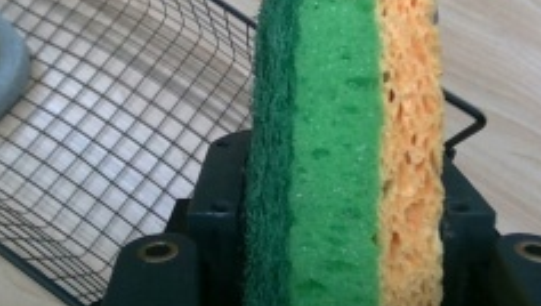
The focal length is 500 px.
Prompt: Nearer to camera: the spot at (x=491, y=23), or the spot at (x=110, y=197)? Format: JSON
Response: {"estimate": "spot at (x=110, y=197)"}

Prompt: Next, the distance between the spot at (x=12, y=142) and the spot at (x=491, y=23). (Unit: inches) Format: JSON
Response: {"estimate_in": 12.5}

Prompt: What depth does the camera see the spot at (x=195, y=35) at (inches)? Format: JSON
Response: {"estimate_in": 12.5}

